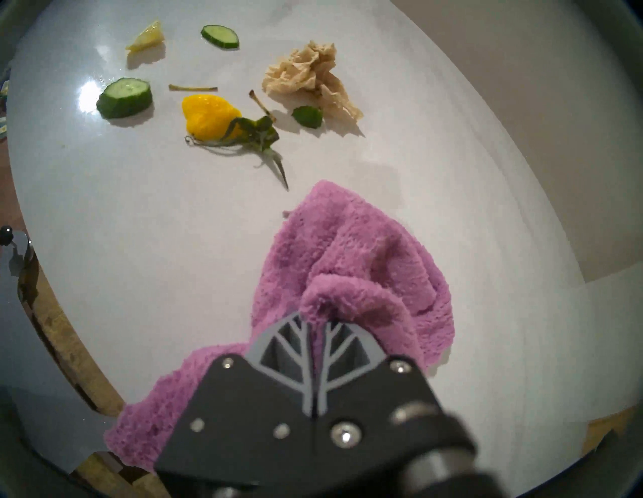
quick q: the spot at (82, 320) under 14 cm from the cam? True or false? True
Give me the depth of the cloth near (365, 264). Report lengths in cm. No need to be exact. 11
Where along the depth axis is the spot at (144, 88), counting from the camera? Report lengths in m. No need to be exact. 0.11
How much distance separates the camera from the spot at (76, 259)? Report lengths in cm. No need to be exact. 8
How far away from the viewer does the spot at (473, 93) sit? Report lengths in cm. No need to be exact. 52
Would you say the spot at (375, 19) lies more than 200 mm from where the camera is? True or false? True
